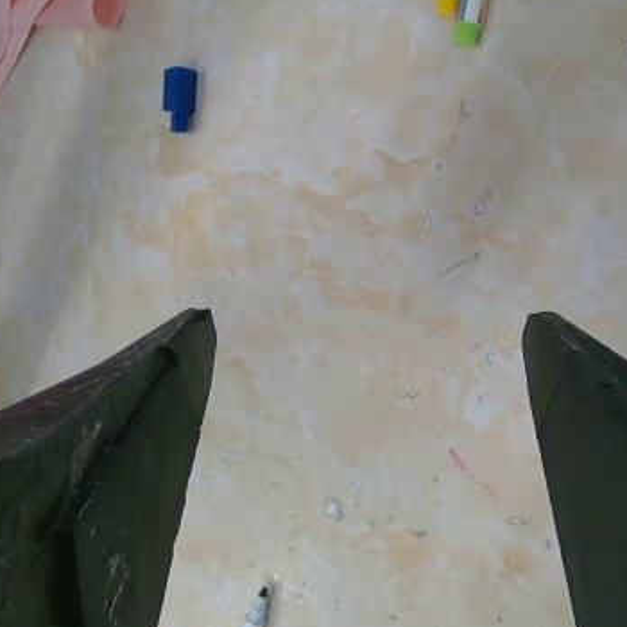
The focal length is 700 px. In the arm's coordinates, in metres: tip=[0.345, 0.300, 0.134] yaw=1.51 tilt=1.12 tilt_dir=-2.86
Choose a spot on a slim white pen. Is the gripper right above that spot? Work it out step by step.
Slim white pen: pixel (255, 622)
Going straight down, the gripper lands at: (569, 327)
Error right in the image: about -0.151 m
Error up in the image: about -0.132 m
Image right, in the arm's axes = (cos(yaw), sin(yaw)) = (cos(1.51), sin(1.51)) = (0.061, 0.998)
Image up, in the arm's axes = (-sin(yaw), cos(yaw)) = (-0.998, 0.061)
Move = error right * image right + error up * image up = -0.151 * (0.061, 0.998) + (-0.132) * (-0.998, 0.061) = (0.123, -0.159) m
Goal = tip + move = (0.345, 0.300) + (0.123, -0.159) = (0.468, 0.141) m
Length of the move = sqrt(0.123^2 + (-0.159)^2) = 0.201 m
Lined up (within 0.02 m)? 0.201 >= 0.02, so no
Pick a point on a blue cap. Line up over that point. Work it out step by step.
Blue cap: pixel (180, 90)
Going straight down, the gripper lands at: (569, 327)
Error right in the image: about -0.198 m
Error up in the image: about 0.120 m
Image right, in the arm's axes = (cos(yaw), sin(yaw)) = (cos(1.51), sin(1.51)) = (0.061, 0.998)
Image up, in the arm's axes = (-sin(yaw), cos(yaw)) = (-0.998, 0.061)
Move = error right * image right + error up * image up = -0.198 * (0.061, 0.998) + 0.120 * (-0.998, 0.061) = (-0.132, -0.190) m
Goal = tip + move = (0.345, 0.300) + (-0.132, -0.190) = (0.213, 0.110) m
Length of the move = sqrt((-0.132)^2 + (-0.190)^2) = 0.231 m
Lined up before moving (within 0.02 m)? 0.231 >= 0.02, so no
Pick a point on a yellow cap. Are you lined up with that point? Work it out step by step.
Yellow cap: pixel (446, 0)
Going straight down, the gripper lands at: (569, 327)
Error right in the image: about -0.040 m
Error up in the image: about 0.126 m
Image right, in the arm's axes = (cos(yaw), sin(yaw)) = (cos(1.51), sin(1.51)) = (0.061, 0.998)
Image up, in the arm's axes = (-sin(yaw), cos(yaw)) = (-0.998, 0.061)
Move = error right * image right + error up * image up = -0.040 * (0.061, 0.998) + 0.126 * (-0.998, 0.061) = (-0.128, -0.032) m
Goal = tip + move = (0.345, 0.300) + (-0.128, -0.032) = (0.217, 0.268) m
Length of the move = sqrt((-0.128)^2 + (-0.032)^2) = 0.132 m
Lined up (within 0.02 m)? 0.132 >= 0.02, so no
